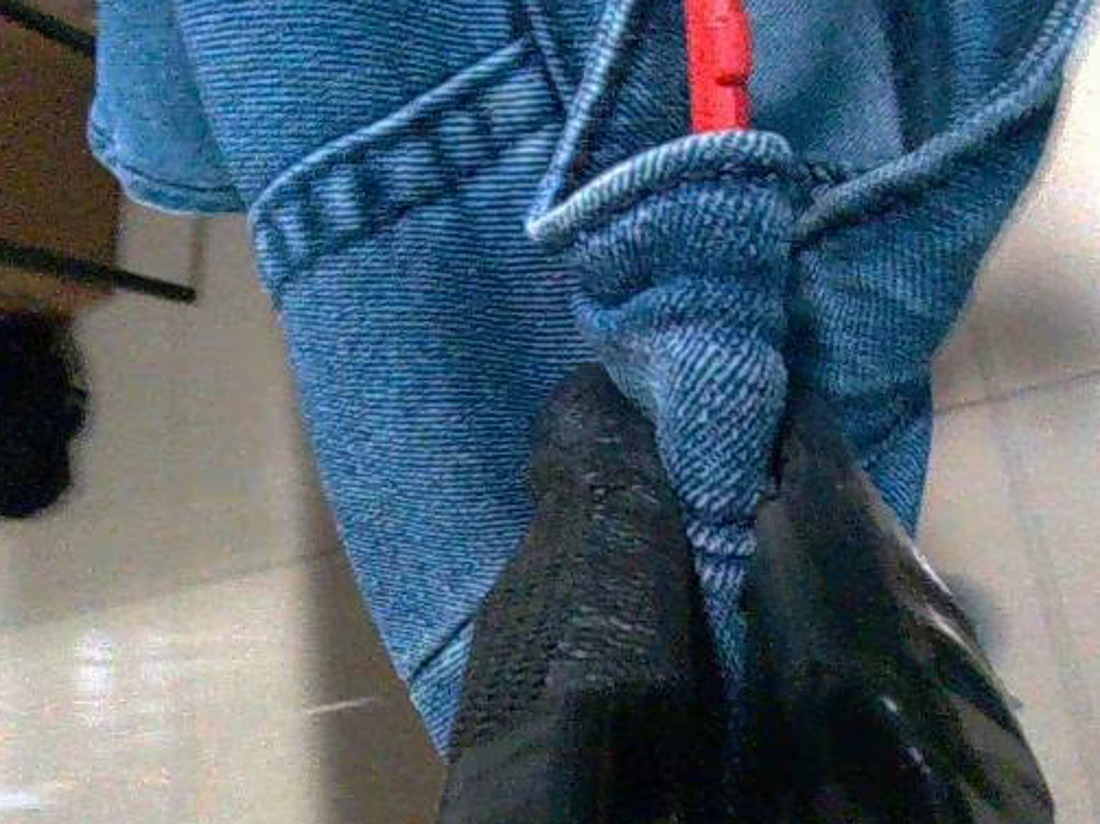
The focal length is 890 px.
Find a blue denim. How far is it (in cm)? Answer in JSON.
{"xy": [401, 51], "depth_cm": 11.1}
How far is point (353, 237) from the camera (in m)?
0.110
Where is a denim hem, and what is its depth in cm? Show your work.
Pixel: (410, 160)
Edges: (257, 247), (544, 79)
Size in the image = √((544 - 257)² + (247 - 79)²) = 333 px
Physical size ≈ 4.3 cm
Depth = focal length · physical size / size in the image = 890 · 4.3 / 333 = 11.5 cm
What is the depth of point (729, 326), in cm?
6.9
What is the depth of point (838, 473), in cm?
6.8
